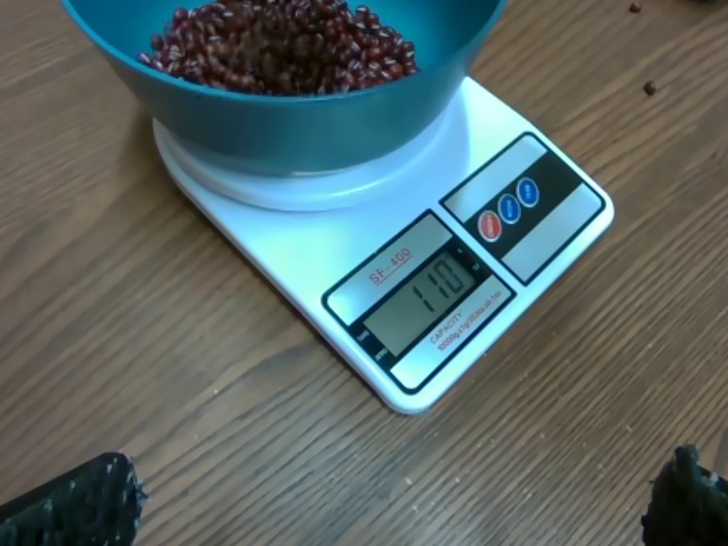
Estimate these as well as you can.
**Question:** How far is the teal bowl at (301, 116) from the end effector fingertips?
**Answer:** Distance from the claw tips to the teal bowl at (301, 116) is estimated at 12.2 centimeters.

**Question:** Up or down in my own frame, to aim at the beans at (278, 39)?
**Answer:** The gripper, to aim squarely at the beans at (278, 39), must move in the image up.

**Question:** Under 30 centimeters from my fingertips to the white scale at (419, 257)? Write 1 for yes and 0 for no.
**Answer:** 1

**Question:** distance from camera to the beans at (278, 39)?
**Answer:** The estimated depth of the beans at (278, 39) from the camera is 24.3 centimeters.

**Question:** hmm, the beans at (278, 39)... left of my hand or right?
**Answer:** The lateral correction needed for the beans at (278, 39) is to the left.

